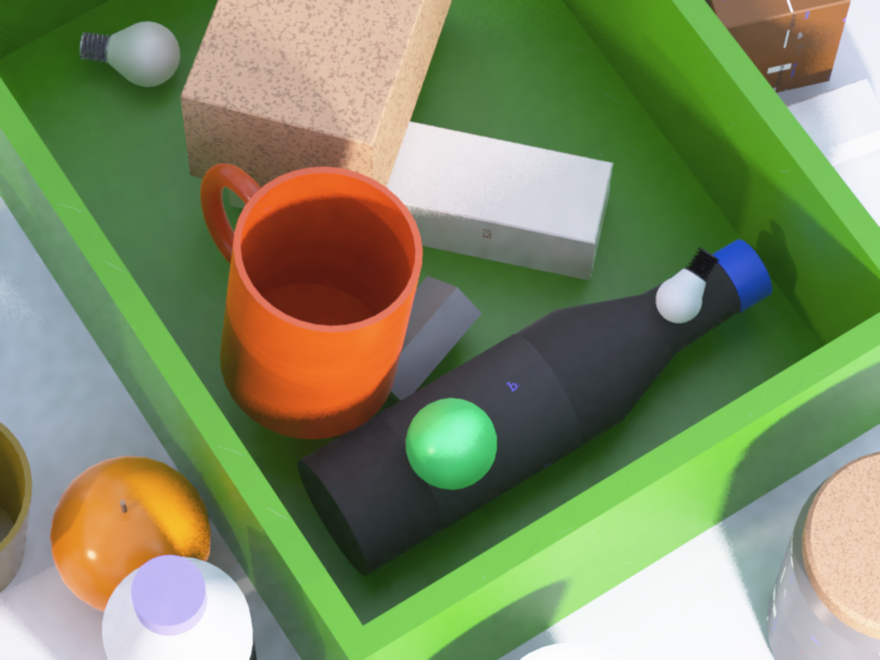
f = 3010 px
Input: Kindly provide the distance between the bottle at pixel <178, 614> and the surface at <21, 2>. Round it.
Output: 0.4 metres
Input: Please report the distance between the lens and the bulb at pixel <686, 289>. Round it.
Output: 1.4 metres
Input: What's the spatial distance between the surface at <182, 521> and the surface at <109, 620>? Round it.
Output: 0.1 metres
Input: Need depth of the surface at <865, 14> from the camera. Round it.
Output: 1.5 metres
